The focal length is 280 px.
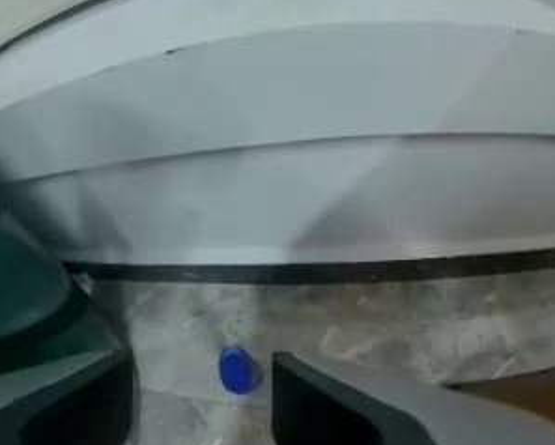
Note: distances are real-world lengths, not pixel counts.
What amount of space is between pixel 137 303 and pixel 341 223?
0.39 metres

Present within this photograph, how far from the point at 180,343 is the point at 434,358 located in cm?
41.7

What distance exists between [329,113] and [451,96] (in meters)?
0.09

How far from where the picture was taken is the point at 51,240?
15.28 inches

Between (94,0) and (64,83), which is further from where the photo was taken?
(94,0)

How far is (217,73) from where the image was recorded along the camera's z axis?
6.56 inches

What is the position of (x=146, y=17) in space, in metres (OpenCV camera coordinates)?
(-0.111, -0.191, 0.204)

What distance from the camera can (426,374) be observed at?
421 mm

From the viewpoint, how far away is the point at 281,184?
0.28 m

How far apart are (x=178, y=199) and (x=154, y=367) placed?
0.32 m

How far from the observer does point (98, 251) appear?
41.5cm

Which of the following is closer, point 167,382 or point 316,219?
point 316,219

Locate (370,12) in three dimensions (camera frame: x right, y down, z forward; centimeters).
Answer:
(6.5, -12.7, 15.3)

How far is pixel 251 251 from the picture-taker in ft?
1.32

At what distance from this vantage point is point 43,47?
0.23 metres

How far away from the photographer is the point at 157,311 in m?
0.47

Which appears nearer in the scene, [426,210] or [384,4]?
[384,4]
